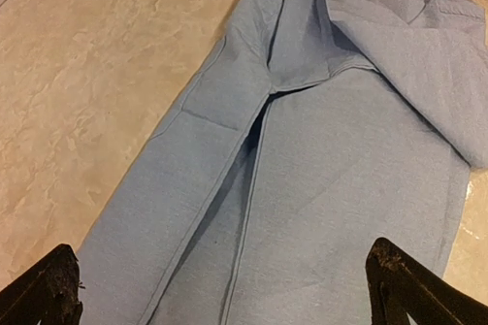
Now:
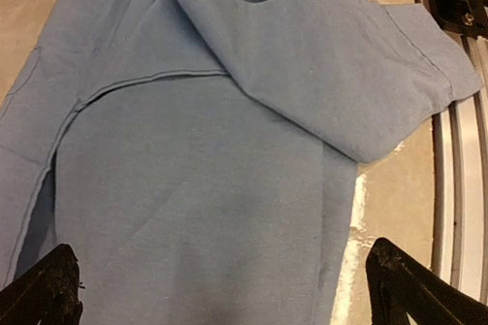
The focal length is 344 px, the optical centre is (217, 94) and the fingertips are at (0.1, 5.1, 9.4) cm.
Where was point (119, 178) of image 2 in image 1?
[311, 153]
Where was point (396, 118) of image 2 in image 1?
out of view
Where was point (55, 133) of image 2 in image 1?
[257, 109]
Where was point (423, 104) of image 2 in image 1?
out of view
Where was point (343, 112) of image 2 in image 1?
[470, 129]
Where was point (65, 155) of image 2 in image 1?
[268, 127]
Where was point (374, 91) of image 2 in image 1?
out of view
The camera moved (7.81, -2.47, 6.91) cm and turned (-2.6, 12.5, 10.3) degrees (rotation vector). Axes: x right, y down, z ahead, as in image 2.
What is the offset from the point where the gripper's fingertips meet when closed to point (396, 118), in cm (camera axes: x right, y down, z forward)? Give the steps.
In image 1: out of view, so can't triangulate
Depth by eye ≈ 20.8 cm
Right of the camera ≈ 12.0 cm
Down from the camera ≈ 1.6 cm
Offset = (right, down, depth) - fingertips = (12.0, 1.6, 20.8) - (0.1, 5.1, 9.4) = (11.9, -3.5, 11.4) cm
Between the fingers? no
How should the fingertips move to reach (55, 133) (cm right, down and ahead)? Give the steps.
In image 1: (257, 109)
Lens distortion: too large to triangulate
Depth by eye ≈ 20.4 cm
Right of the camera ≈ -10.4 cm
Down from the camera ≈ 2.5 cm
Offset = (right, down, depth) - fingertips = (-10.4, 2.5, 20.4) - (0.1, 5.1, 9.4) = (-10.5, -2.6, 11.0) cm
Between the fingers? no
